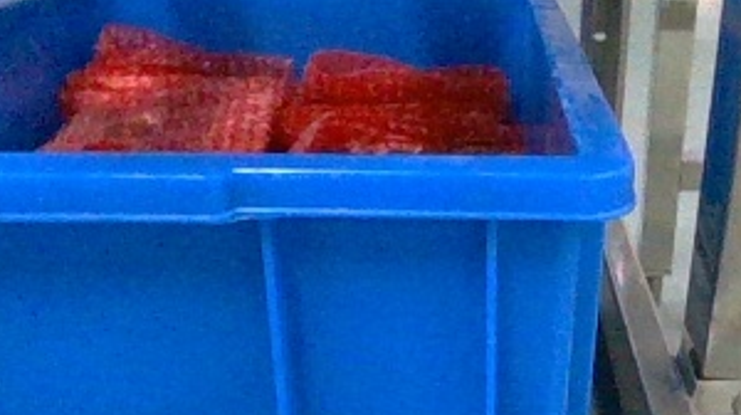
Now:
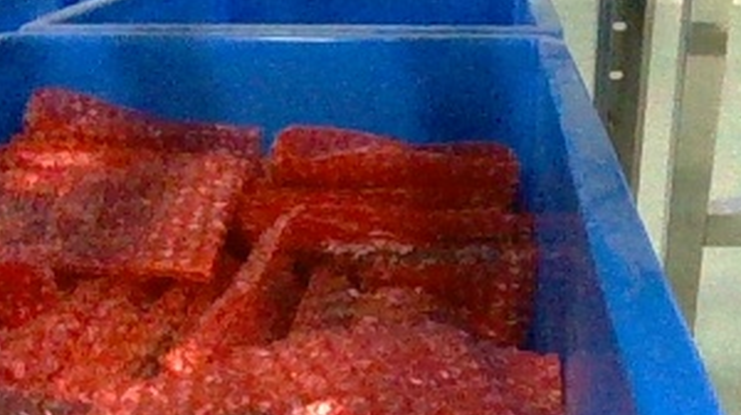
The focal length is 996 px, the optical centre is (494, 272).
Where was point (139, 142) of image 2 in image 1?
[192, 68]
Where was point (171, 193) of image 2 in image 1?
[224, 104]
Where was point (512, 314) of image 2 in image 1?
hidden
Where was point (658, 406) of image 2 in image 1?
[590, 147]
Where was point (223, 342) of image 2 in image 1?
hidden
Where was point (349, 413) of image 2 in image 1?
hidden
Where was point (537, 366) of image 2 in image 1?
hidden
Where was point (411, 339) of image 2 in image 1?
hidden
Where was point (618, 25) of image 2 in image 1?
out of view
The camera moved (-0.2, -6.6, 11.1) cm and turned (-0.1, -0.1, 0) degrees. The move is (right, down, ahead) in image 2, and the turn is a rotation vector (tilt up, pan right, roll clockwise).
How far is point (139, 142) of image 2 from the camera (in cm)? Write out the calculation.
In image 1: (192, 68)
Lens distortion: small
Corrected for the turn = (192, 68) rotated by (0.1, 0.1, 0) degrees = (194, 66)
Parallax in y = 66 - 142 = -76 px
Pixels from centre = 66 - 272 = -206 px
Depth = (focal length · move down - pixels from centre · move ahead) / parallax = (996 · (-6.6) - (-206) · 11.1) / (-76) = (-6573.6 - (-2286.6)) / (-76) = -4287 / (-76) = 56.4 cm
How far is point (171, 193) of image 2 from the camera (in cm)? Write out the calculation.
In image 1: (224, 104)
Lens distortion: small
Corrected for the turn = (224, 104) rotated by (0.1, 0.1, 0) degrees = (226, 102)
Parallax in y = 102 - 193 = -91 px
Pixels from centre = 102 - 272 = -170 px
Depth = (focal length · move down - pixels from centre · move ahead) / parallax = (996 · (-6.6) - (-170) · 11.1) / (-91) = (-6573.6 - (-1887)) / (-91) = -4686.6 / (-91) = 51.5 cm
